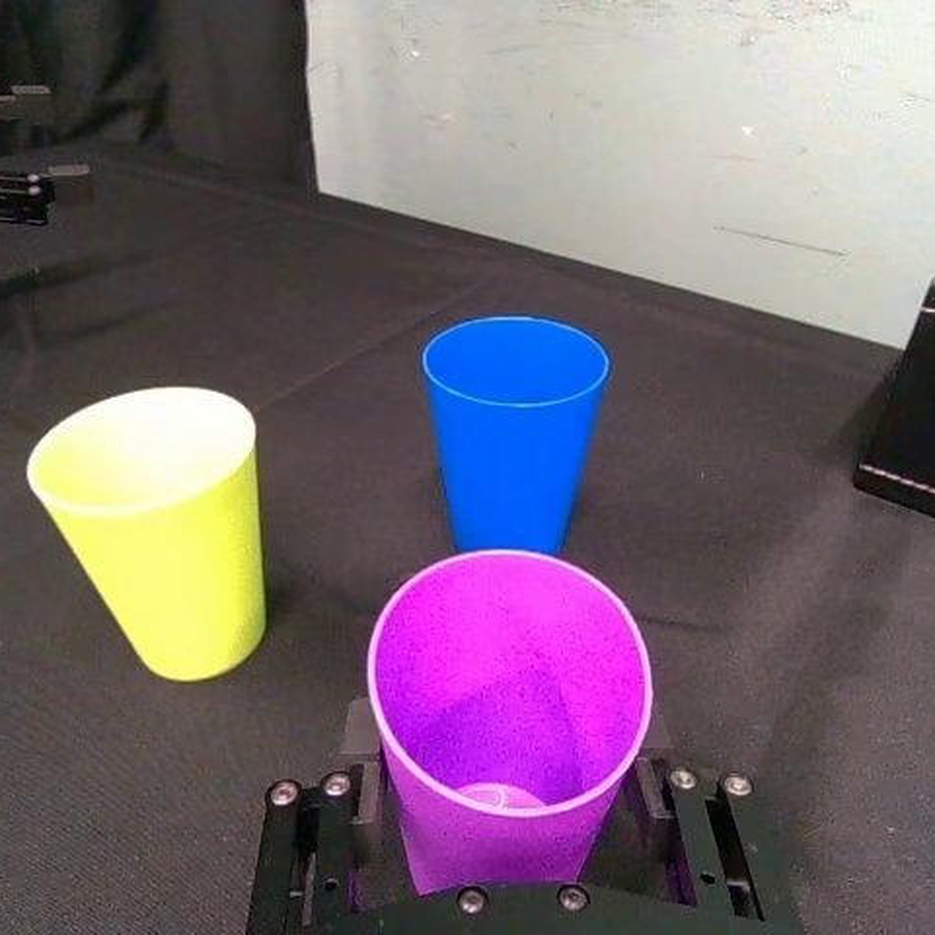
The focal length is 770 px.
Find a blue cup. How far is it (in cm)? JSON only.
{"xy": [517, 384], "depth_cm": 30.2}
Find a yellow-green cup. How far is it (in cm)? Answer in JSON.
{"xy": [145, 478], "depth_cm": 25.2}
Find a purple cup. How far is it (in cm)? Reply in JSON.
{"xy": [509, 663], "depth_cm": 18.3}
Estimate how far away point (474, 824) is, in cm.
14.2
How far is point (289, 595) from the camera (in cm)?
28.9
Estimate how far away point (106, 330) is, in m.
0.467
